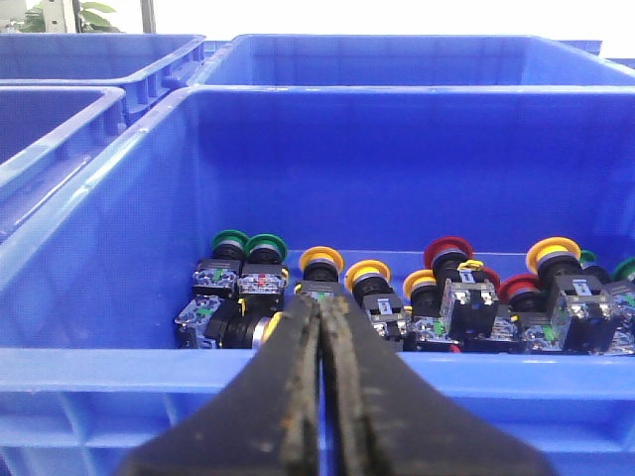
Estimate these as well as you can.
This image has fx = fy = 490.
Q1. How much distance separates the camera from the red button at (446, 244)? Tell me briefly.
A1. 39 cm, roughly.

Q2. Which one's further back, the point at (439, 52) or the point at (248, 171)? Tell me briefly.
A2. The point at (439, 52).

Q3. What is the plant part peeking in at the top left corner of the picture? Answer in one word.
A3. Leaves

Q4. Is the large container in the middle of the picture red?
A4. No, it's blue.

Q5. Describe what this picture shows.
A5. A dark gripper points toward a blue plastic bin holding a number of push-button switches with green, yellow and red caps, with more blue bins around it.

